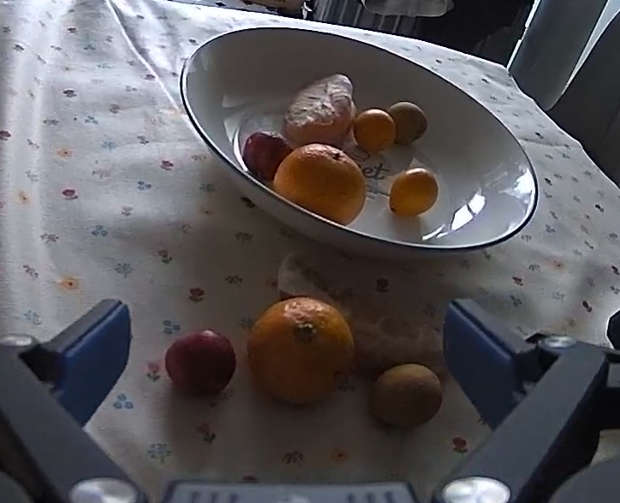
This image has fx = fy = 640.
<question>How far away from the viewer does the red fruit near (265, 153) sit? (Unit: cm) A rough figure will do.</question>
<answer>approximately 31 centimeters</answer>
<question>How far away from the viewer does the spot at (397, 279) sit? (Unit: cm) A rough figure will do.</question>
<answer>approximately 31 centimeters</answer>
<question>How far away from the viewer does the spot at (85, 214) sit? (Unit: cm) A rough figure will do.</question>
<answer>approximately 27 centimeters</answer>
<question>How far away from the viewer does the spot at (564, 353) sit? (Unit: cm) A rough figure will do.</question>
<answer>approximately 10 centimeters</answer>
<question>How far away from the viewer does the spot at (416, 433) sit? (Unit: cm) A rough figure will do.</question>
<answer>approximately 24 centimeters</answer>
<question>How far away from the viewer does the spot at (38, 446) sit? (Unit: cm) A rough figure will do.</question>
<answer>approximately 7 centimeters</answer>
